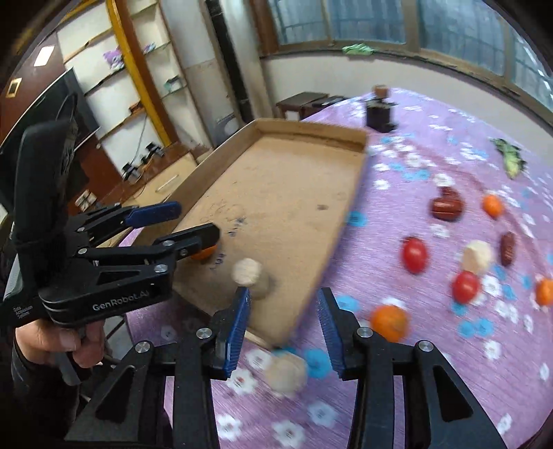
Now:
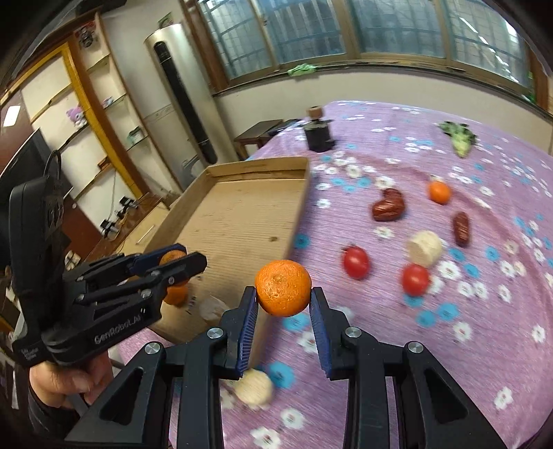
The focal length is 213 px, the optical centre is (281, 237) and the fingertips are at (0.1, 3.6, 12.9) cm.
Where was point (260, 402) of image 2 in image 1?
[288, 391]
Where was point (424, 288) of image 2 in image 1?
[471, 297]
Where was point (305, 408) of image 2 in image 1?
[337, 403]
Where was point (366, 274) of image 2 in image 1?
[422, 269]
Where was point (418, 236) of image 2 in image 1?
[474, 244]
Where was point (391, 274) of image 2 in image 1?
[443, 276]
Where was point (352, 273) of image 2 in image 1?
[409, 265]
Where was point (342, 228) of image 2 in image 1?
[400, 215]
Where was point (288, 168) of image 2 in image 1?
[347, 139]
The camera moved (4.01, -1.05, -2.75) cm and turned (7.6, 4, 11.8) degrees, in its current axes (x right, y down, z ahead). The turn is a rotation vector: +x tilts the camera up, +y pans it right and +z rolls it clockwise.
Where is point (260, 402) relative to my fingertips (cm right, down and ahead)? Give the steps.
Same point in image 1: (288, 391)
Lens distortion: too large to triangulate
Estimated depth ≈ 13.3 cm
Right of the camera ≈ -1.7 cm
Down from the camera ≈ 13.2 cm
From the fingertips = (right, down, depth) − fingertips = (-1.7, 13.2, 13.3) − (0.1, 3.6, 12.9) = (-1.8, 9.6, 0.4) cm
Would the fingertips close on that exact spot? no
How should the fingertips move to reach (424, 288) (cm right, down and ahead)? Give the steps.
Same point in image 1: (471, 297)
Lens distortion: too large to triangulate
Estimated depth ≈ 15.8 cm
Right of the camera ≈ 12.9 cm
Down from the camera ≈ 4.6 cm
From the fingertips = (right, down, depth) − fingertips = (12.9, 4.6, 15.8) − (0.1, 3.6, 12.9) = (12.8, 1.0, 2.9) cm
Would the fingertips close on that exact spot? no
